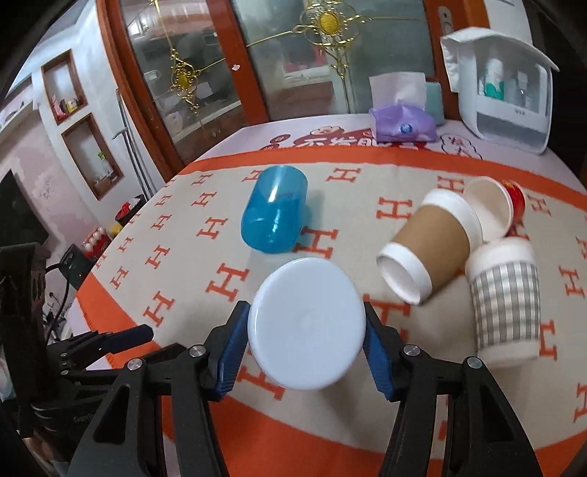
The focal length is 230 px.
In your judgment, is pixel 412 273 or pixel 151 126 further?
pixel 151 126

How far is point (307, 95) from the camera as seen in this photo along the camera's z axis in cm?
64.5

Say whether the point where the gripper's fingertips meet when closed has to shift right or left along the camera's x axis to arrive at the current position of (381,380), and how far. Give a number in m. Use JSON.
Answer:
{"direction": "right", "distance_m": 0.028}

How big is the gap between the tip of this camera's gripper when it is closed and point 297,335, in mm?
38

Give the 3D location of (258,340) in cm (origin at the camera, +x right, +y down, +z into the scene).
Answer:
(-2.0, 3.8, 9.0)

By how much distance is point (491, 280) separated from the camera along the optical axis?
118mm

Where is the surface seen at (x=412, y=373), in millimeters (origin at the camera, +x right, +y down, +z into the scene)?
(38, 42, 63)

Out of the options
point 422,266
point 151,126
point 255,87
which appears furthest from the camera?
point 151,126

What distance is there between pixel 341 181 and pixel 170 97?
115.2 centimetres

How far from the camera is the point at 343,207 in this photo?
288mm

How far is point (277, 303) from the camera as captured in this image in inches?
3.80

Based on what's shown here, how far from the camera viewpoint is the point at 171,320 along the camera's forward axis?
225 mm

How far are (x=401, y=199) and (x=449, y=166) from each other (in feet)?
0.481

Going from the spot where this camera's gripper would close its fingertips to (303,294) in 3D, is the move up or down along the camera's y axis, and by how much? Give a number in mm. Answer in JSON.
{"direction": "up", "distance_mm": 18}

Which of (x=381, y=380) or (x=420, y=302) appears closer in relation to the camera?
(x=381, y=380)

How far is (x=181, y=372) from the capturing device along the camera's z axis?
2.41 inches

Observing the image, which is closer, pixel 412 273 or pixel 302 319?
pixel 302 319

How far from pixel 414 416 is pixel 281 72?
34.36 inches

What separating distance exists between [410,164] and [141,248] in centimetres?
51.7

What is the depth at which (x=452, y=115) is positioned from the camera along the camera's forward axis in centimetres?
46.4

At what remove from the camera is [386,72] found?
0.490 m

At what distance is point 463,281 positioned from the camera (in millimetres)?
176

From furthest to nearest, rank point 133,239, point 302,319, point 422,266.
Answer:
point 133,239 > point 422,266 > point 302,319

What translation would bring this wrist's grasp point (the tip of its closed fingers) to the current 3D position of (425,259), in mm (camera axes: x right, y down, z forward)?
(87, -31, 18)

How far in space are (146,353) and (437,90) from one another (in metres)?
0.747

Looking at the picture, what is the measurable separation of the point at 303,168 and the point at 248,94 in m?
0.552

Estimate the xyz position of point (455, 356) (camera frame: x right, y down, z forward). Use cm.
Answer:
(12.2, 8.4, 13.7)
